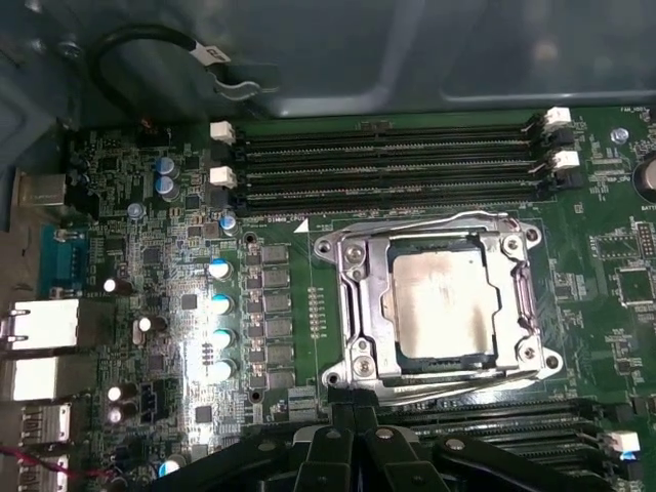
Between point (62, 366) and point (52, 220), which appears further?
point (52, 220)

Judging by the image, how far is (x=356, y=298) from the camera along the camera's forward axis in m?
0.174

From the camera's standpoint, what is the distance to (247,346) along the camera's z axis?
0.174m

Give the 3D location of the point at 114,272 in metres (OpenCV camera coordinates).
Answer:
(-0.093, 0.009, 0.178)

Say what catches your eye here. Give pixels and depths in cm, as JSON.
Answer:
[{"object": "cpu", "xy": [444, 304], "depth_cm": 17.2}]

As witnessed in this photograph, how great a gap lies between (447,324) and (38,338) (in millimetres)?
156

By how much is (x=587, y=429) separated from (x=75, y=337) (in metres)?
0.204

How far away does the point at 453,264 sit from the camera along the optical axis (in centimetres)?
17.5

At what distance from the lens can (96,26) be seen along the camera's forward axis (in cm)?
13.2

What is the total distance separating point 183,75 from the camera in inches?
6.31

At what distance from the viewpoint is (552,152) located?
18.0 centimetres

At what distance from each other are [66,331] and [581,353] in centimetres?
20.9

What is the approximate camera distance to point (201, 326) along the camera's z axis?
174mm

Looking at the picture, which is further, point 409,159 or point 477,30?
point 409,159

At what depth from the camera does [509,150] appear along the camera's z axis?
0.625ft

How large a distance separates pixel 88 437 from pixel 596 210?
245mm

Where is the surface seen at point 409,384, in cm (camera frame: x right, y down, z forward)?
(3.5, 5.6, 17.1)
